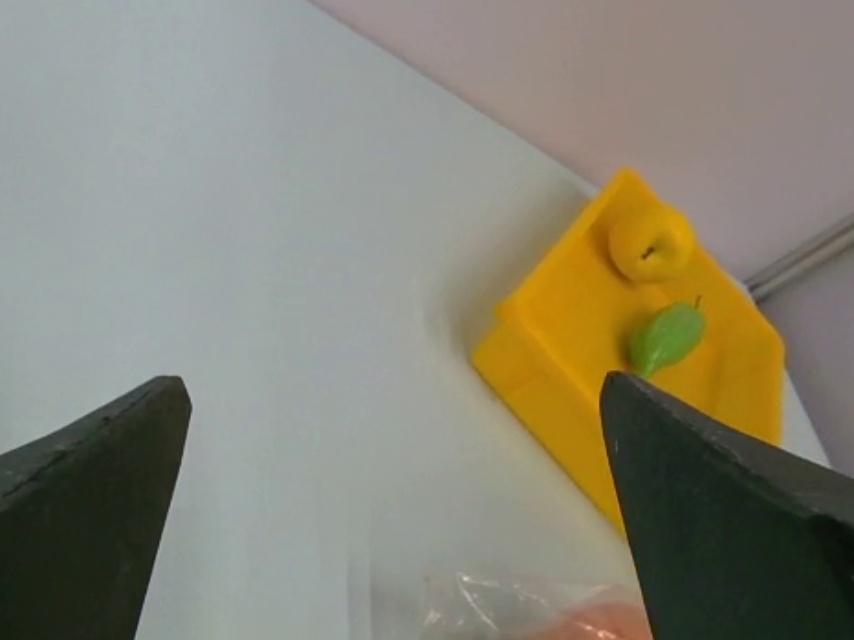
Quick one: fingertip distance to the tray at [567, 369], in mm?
305 millimeters
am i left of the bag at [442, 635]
Yes
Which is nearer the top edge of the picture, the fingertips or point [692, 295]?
Point [692, 295]
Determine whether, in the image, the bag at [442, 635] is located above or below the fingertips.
Below
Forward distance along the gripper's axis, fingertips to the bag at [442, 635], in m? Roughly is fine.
0.01 meters
